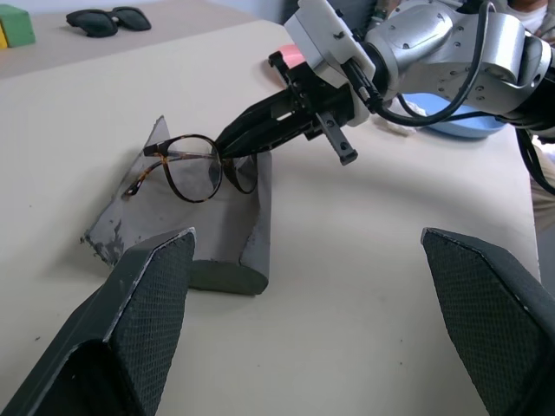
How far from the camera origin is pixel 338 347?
21.6 centimetres

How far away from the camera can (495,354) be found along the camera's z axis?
2.67 inches

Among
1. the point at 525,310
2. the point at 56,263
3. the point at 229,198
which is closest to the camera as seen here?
the point at 525,310

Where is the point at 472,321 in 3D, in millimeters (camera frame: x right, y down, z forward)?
(44, 25, 76)

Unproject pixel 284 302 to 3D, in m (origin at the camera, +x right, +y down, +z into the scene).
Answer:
(0.004, 0.063, 0.232)

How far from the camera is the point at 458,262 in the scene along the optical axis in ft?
0.273

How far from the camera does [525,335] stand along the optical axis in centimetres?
6.0

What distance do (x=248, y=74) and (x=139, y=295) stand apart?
1.717ft

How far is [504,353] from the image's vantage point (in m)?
0.065

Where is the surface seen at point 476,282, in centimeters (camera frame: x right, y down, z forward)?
(4.4, 1.6, 7.5)

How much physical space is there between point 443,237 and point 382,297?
175 millimetres

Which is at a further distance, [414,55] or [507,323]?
[414,55]

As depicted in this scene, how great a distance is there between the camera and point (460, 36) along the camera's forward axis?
0.255 metres

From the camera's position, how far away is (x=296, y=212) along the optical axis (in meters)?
0.300

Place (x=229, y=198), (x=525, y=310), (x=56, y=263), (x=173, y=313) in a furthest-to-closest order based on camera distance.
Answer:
(x=229, y=198) > (x=56, y=263) > (x=173, y=313) > (x=525, y=310)

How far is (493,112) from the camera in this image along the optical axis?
28.5cm

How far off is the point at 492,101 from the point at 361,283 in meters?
0.183

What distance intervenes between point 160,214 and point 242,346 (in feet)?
0.395

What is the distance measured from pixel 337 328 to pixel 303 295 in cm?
3.2

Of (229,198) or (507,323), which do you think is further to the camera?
(229,198)

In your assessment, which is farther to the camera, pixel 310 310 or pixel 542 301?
pixel 310 310

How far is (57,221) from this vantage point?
242 millimetres

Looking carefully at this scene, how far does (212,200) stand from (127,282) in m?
0.220
